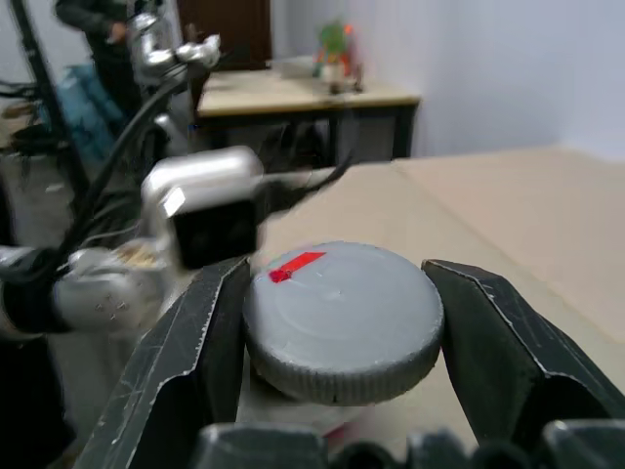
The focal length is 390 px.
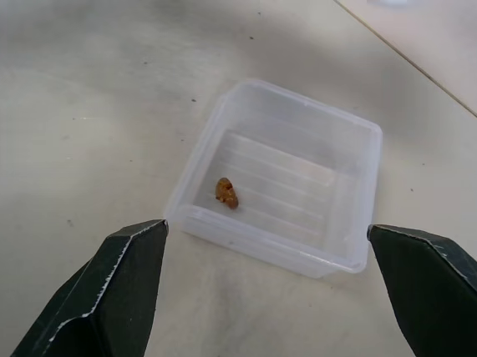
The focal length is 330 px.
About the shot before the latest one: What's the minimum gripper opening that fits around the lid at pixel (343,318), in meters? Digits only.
0.043
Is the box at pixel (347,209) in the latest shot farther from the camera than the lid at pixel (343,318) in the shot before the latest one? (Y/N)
Y
